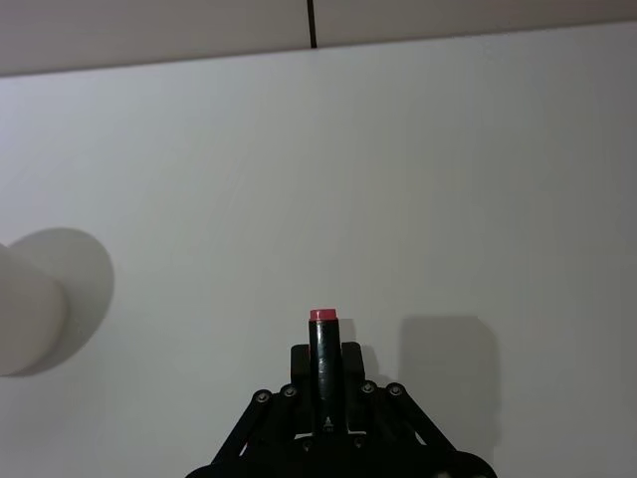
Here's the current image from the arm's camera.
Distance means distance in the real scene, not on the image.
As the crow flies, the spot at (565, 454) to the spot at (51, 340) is twelve inches.
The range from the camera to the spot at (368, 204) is ten inches.
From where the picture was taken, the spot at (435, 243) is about nine inches away.
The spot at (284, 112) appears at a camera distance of eleven inches.
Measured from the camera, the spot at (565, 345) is nine inches away.
